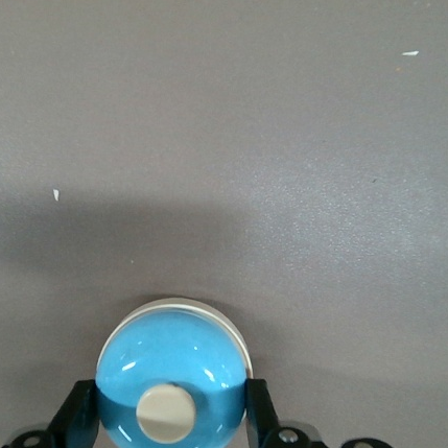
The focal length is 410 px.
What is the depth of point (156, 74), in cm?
17.5
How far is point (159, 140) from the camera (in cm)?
17.7
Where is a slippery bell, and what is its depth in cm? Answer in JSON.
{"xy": [169, 396], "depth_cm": 13.2}
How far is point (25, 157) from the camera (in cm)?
18.0
